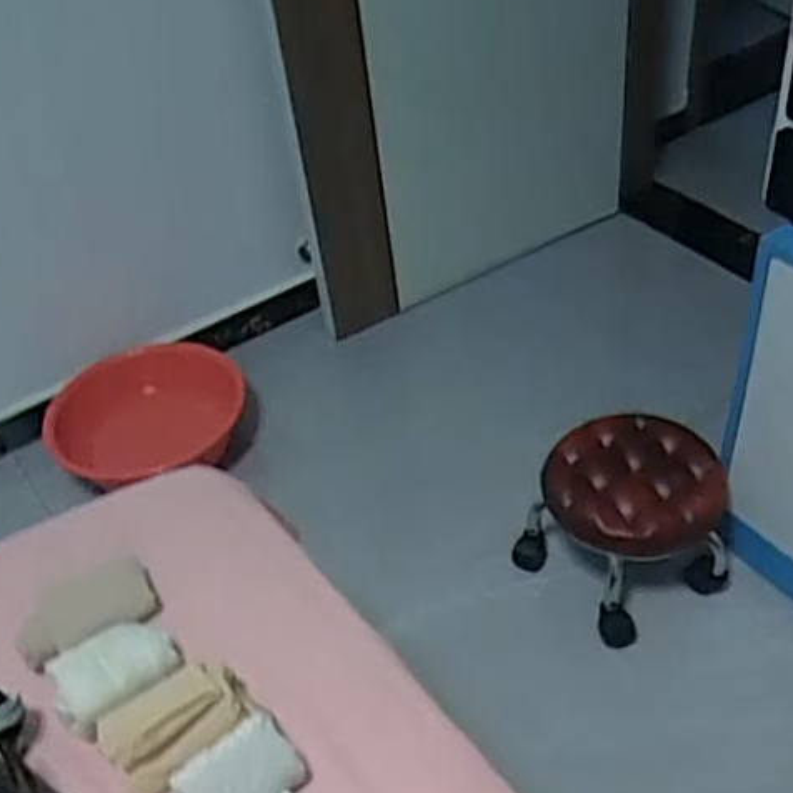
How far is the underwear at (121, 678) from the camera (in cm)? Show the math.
Edges: (55, 711), (161, 627)
True size ≈ 11.3 cm
Size in the image = sqrt((161 - 55)^2 + (711 - 627)^2) = 135 px
Focal length ≈ 960 px
Depth = focal length * true size / size in the image = 960 * 11.3 / 135 = 80.4 cm
